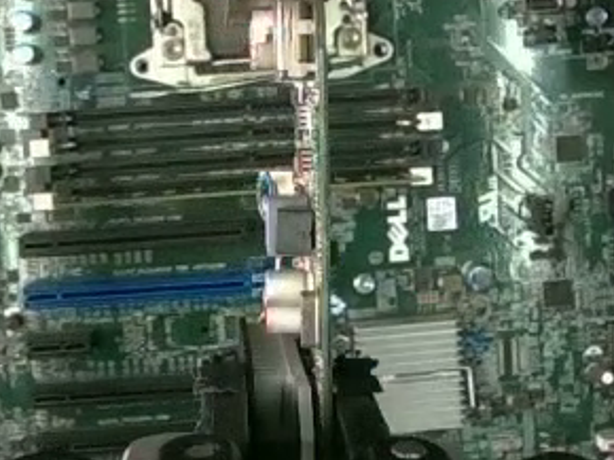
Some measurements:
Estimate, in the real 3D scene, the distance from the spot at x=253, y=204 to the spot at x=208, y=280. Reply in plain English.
A straight line from the spot at x=253, y=204 to the spot at x=208, y=280 would be 3.5 cm long.
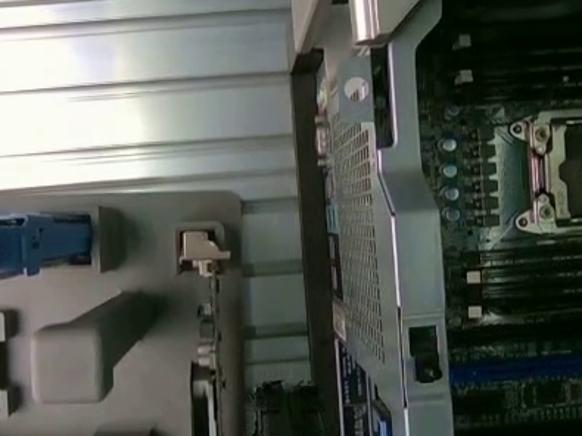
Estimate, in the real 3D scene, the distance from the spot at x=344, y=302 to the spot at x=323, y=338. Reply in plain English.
A straight line from the spot at x=344, y=302 to the spot at x=323, y=338 would be 5.0 cm long.
